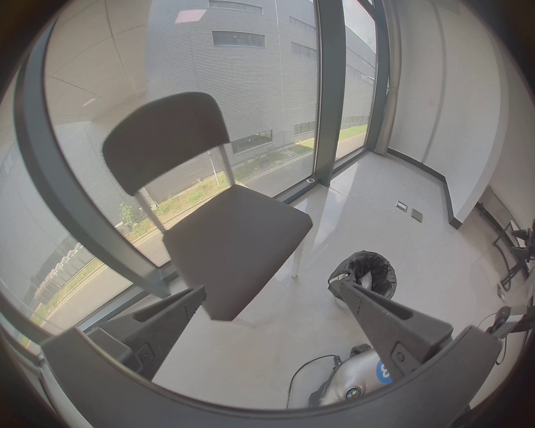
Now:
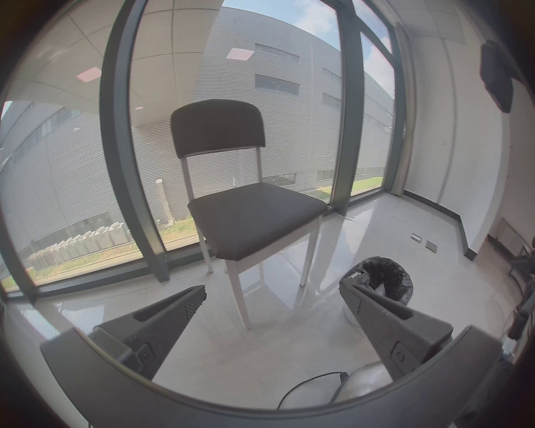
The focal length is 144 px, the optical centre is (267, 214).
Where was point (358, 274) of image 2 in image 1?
[345, 276]
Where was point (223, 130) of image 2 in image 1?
[172, 142]
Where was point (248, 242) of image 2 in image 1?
[236, 301]
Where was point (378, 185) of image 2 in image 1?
[361, 143]
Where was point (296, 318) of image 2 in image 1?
[292, 309]
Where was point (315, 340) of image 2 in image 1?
[311, 327]
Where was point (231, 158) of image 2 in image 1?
[194, 158]
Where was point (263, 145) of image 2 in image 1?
[228, 139]
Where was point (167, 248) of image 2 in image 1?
[158, 264]
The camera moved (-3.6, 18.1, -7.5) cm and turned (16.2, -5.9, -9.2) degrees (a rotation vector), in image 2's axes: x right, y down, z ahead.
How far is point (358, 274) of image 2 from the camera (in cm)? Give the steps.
Same point in image 1: (345, 276)
Lens distortion: too large to triangulate
Depth by eye ≈ 43.4 cm
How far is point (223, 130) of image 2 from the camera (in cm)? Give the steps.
Same point in image 1: (172, 142)
Lens distortion: too large to triangulate
Depth by eye ≈ 48.6 cm
